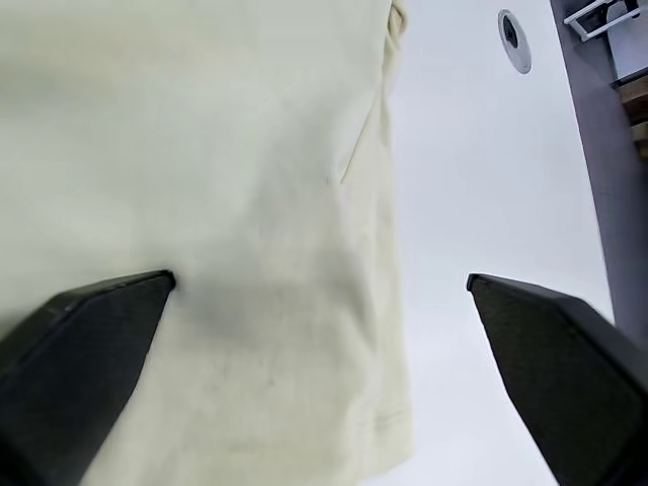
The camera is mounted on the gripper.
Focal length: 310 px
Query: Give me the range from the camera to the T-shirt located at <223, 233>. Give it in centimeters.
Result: Approximately 10.1 cm.
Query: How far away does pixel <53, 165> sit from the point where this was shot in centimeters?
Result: Approximately 8.4 cm.
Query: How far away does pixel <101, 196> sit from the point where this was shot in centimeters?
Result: Approximately 8.9 cm.
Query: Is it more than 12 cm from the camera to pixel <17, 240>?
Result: No.
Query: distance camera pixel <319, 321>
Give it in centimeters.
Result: Approximately 11.4 cm.
